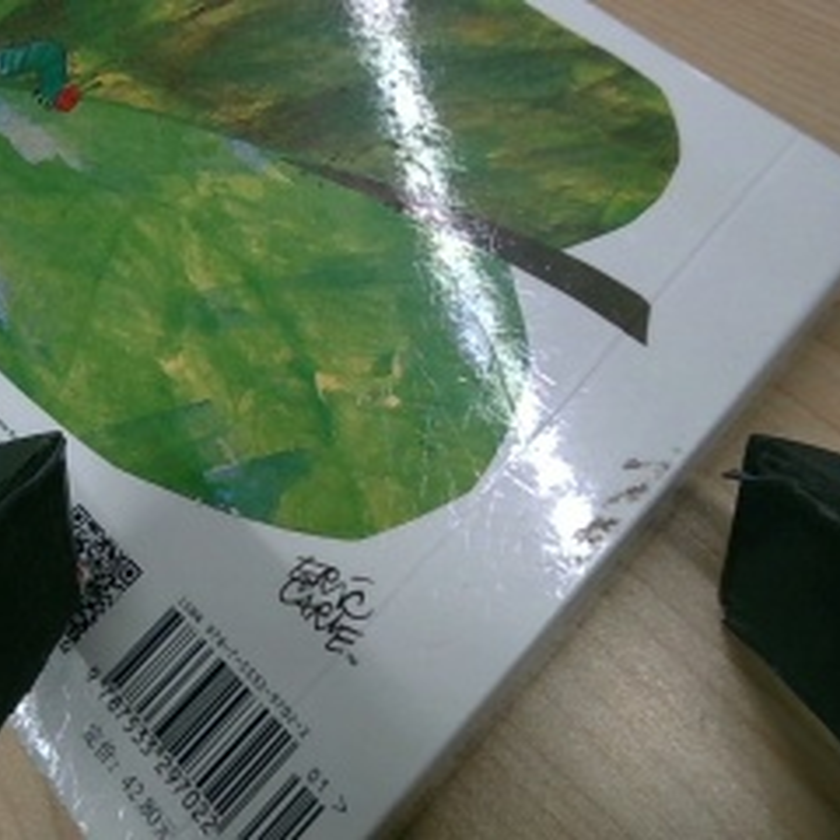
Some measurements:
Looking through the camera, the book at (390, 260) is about 9.5 centimetres away.
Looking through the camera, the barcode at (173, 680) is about 8.2 centimetres away.
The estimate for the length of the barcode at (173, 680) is 2.0 centimetres.
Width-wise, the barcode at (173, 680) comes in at 1.1 centimetres.
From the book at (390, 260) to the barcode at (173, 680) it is 5.5 centimetres.
